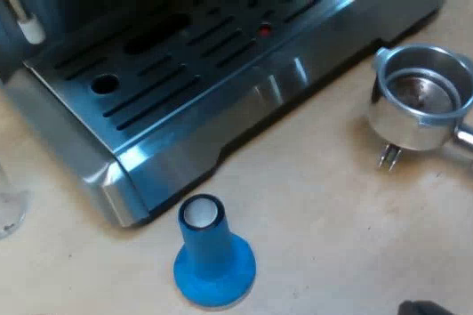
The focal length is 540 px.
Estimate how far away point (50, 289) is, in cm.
34.7
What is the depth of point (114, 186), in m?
0.324
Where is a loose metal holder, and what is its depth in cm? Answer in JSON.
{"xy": [424, 92], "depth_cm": 34.1}
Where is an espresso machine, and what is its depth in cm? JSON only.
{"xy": [194, 88], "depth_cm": 35.0}
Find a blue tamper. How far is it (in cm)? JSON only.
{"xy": [212, 258], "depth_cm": 29.7}
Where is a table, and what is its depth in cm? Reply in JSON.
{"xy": [326, 267], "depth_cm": 33.3}
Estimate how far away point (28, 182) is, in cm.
39.7
